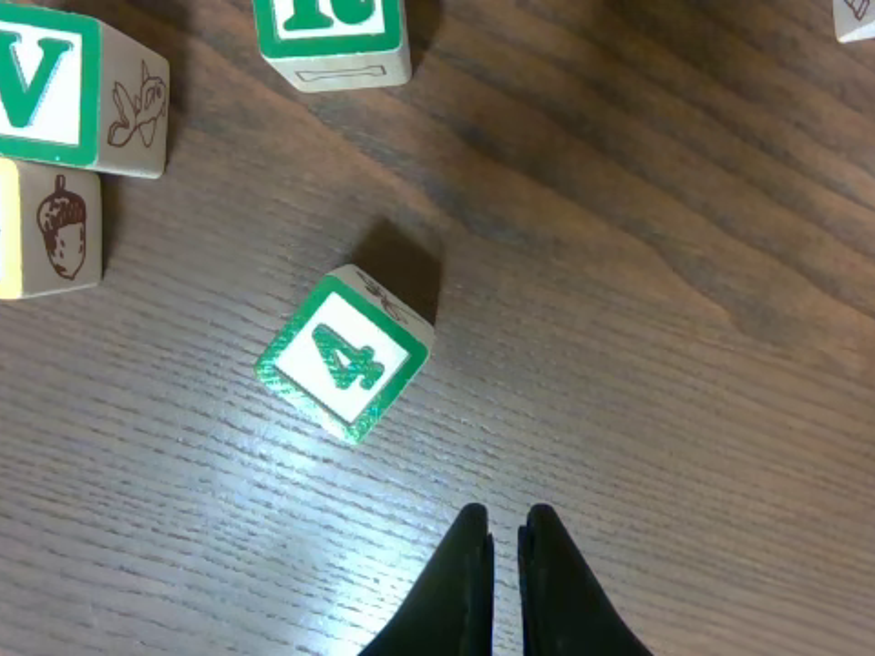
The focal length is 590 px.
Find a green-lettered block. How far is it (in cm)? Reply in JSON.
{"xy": [345, 356], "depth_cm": 13.5}
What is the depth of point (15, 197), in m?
0.123
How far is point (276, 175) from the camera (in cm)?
15.5
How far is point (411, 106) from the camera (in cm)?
15.5
